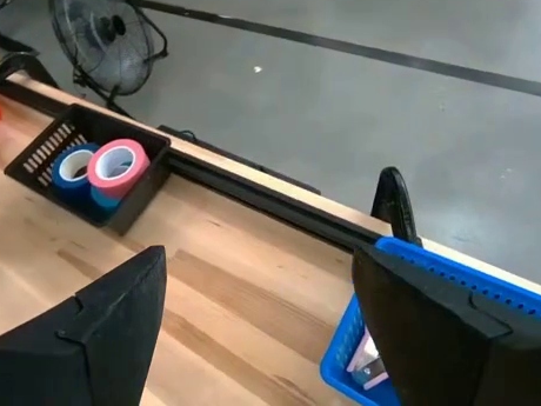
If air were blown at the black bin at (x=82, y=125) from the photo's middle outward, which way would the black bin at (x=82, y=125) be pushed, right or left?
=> left
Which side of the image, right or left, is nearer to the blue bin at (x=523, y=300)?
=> right
